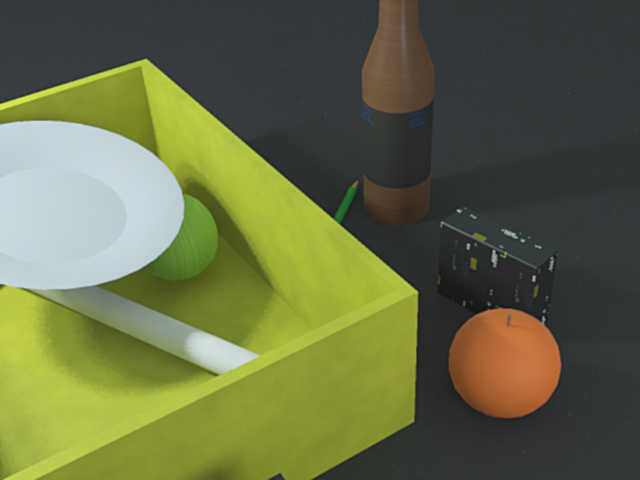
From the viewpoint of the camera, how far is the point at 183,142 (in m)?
0.815

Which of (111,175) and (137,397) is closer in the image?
(137,397)

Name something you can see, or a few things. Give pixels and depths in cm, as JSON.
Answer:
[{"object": "box", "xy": [494, 266], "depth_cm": 69.1}]

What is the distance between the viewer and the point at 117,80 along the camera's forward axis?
83.0 cm

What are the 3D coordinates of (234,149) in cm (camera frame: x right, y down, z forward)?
(-6.6, -7.0, 72.0)

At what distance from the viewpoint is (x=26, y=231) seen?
2.298 feet

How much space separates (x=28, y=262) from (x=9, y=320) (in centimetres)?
9.4

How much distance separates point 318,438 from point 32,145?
0.358 metres

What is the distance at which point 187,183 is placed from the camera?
0.848m

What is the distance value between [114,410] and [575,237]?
414mm

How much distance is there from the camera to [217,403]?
0.523 m

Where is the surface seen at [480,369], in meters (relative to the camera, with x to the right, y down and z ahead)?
(0.106, 0.085, 0.611)

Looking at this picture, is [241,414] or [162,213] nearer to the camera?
[241,414]

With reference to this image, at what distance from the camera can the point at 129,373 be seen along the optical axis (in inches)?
27.30

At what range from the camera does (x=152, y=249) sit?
27.26 inches

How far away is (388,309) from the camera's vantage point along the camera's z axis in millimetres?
568

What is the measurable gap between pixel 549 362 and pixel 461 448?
0.274 ft
